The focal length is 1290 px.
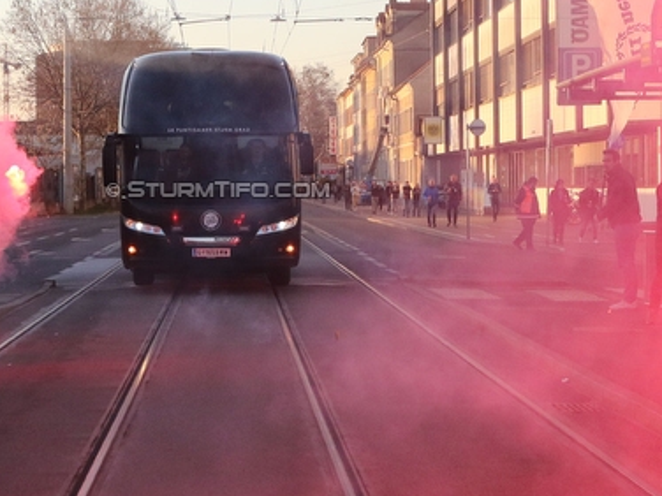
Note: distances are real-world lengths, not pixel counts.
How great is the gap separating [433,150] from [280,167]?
60.4m

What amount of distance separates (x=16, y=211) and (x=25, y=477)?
11.3 metres

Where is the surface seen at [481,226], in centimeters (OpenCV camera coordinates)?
(555, -84, 4845)

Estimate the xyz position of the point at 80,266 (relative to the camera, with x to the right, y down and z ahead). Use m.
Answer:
(-5.14, 0.38, 26.06)

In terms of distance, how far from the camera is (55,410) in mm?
9539

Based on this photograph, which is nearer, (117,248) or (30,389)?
(30,389)

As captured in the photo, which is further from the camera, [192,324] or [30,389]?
[192,324]

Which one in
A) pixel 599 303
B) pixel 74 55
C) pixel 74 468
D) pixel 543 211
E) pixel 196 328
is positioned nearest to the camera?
pixel 74 468

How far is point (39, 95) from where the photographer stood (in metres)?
66.9

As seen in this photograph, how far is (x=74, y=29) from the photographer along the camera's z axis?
62.4 m

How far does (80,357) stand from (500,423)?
486 cm

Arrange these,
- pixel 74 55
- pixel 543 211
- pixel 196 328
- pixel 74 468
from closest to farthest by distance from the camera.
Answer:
pixel 74 468
pixel 196 328
pixel 543 211
pixel 74 55

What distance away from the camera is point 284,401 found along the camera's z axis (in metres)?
10.00

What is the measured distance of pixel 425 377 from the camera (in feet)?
37.5

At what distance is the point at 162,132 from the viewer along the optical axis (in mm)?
19153

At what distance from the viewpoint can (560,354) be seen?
1238cm

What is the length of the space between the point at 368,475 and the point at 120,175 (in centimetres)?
1215

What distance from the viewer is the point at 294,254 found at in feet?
64.2

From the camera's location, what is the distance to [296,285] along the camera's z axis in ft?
69.5

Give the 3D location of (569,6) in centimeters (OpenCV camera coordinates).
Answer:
(621, -635, 3404)

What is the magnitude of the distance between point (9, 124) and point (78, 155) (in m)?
55.8

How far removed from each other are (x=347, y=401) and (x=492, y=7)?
166 feet

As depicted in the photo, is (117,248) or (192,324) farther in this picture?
(117,248)
